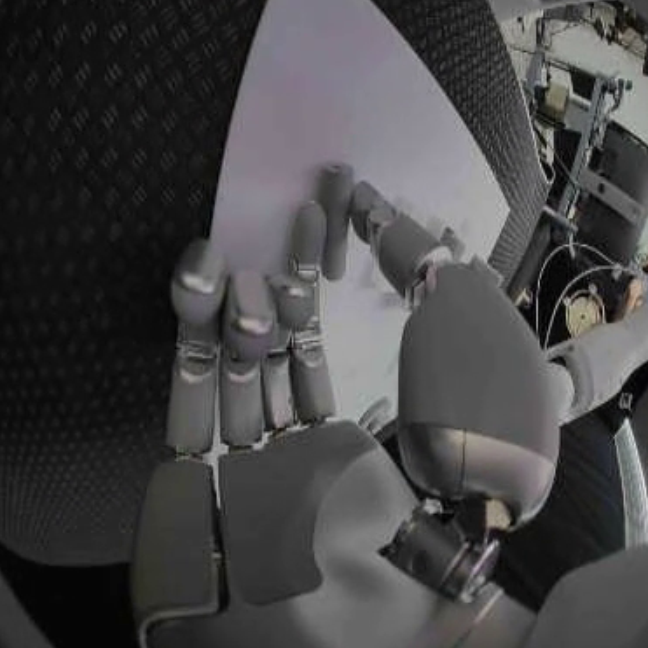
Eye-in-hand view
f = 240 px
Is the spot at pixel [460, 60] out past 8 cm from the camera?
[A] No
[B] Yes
[B]
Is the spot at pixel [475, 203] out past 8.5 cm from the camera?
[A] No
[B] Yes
[B]
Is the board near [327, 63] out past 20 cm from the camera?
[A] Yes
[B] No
[B]
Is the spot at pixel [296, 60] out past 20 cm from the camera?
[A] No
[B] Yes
[A]
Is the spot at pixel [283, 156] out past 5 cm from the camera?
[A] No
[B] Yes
[B]
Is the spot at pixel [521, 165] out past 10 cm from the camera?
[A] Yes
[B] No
[A]
